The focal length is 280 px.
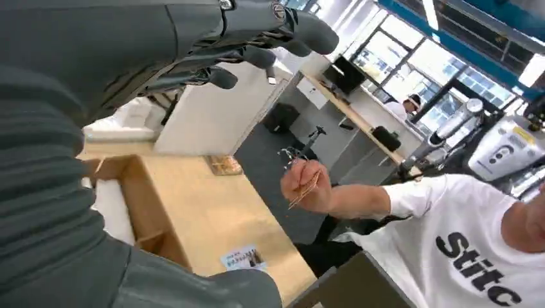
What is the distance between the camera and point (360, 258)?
0.25 m

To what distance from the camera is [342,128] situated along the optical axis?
2539 millimetres

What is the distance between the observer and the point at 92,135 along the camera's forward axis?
445 mm
